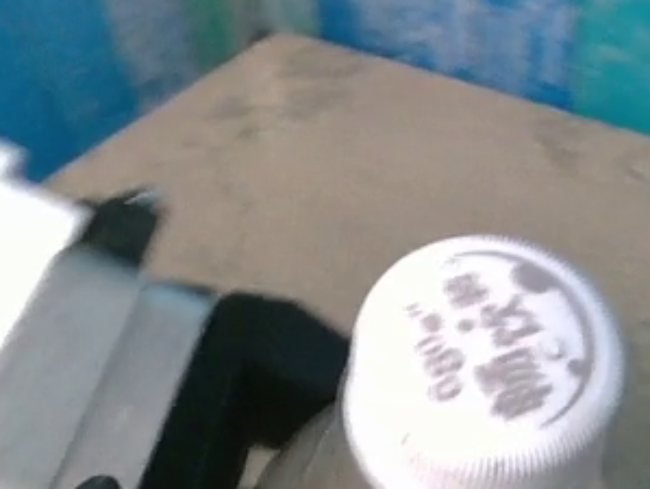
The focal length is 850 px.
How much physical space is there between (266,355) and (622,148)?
50.9 centimetres

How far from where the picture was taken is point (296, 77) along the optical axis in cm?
78.8

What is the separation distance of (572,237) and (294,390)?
0.417m

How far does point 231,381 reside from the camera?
18.0 centimetres

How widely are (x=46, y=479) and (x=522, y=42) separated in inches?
25.46

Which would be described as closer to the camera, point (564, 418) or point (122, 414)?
point (564, 418)

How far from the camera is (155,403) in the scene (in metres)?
0.115

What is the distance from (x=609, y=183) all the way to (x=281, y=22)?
1.394ft

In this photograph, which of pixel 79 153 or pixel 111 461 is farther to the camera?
pixel 79 153

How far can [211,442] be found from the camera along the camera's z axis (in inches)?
6.74

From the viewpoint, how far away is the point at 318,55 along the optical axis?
81.3cm

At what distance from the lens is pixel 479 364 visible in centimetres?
8.8

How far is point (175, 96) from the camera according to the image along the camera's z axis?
2.891 ft

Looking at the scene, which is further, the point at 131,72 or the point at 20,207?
the point at 131,72

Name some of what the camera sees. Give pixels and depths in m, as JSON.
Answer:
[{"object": "ribbed white cap", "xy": [485, 374], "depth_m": 0.088}]

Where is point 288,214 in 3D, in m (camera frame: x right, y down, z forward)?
(-0.026, -0.023, 0.637)

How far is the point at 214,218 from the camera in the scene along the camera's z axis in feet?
2.129

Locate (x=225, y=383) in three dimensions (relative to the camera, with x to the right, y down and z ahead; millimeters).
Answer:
(-20, 29, 179)
